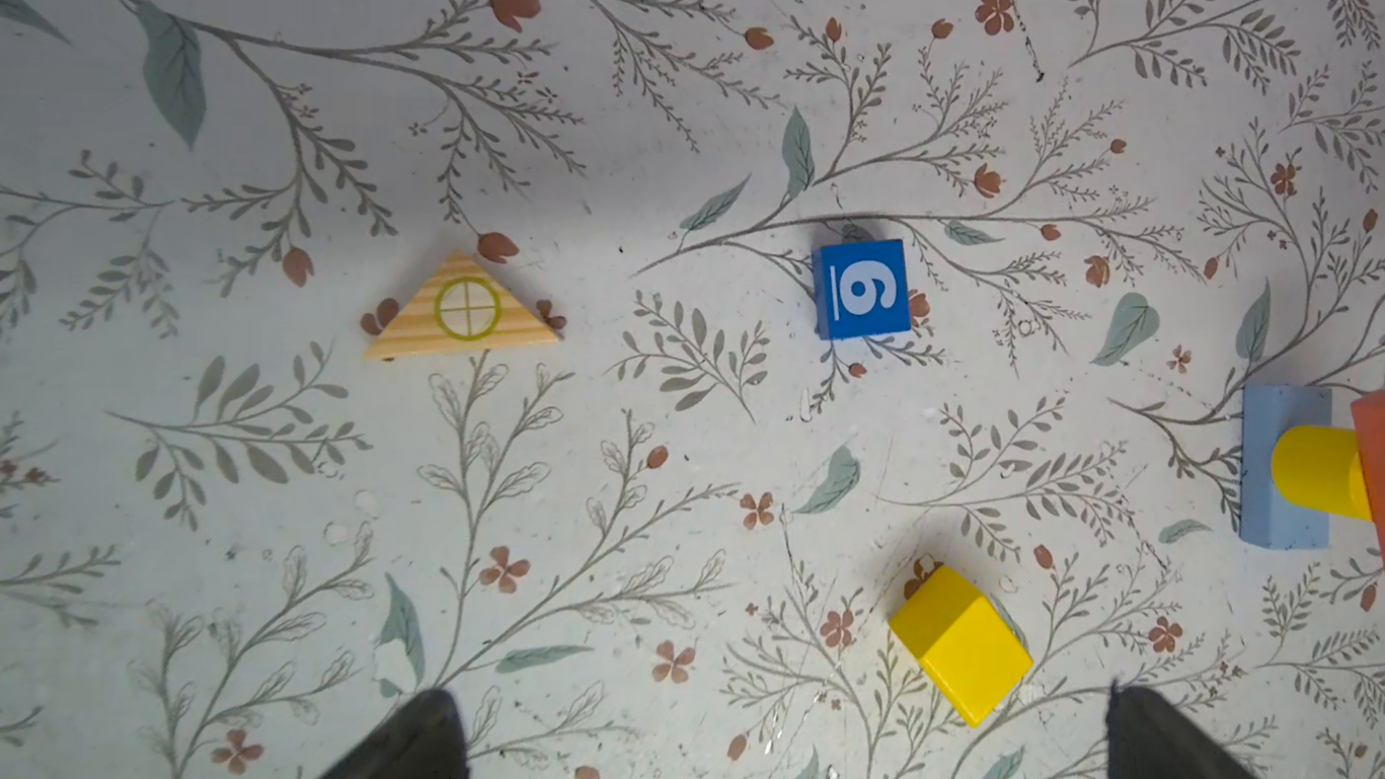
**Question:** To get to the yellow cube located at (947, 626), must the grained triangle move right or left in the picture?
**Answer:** right

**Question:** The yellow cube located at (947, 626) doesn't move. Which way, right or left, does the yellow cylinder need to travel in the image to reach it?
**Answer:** left

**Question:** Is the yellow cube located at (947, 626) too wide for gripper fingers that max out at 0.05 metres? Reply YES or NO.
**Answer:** NO

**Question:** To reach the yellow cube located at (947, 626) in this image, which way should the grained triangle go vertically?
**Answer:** down

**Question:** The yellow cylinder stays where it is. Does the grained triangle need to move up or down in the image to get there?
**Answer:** down

